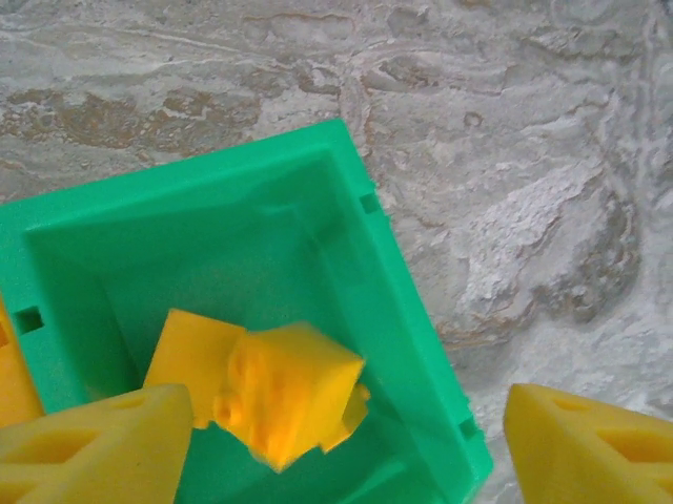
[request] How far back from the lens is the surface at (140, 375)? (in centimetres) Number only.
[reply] 18.5
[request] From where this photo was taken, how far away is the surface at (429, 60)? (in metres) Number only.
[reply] 0.270
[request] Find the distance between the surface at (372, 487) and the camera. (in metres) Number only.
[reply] 0.202
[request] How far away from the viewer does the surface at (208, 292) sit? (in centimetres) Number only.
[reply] 20.1
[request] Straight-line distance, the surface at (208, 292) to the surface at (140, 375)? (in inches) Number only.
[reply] 1.9
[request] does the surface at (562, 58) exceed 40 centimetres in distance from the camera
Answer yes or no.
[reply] No
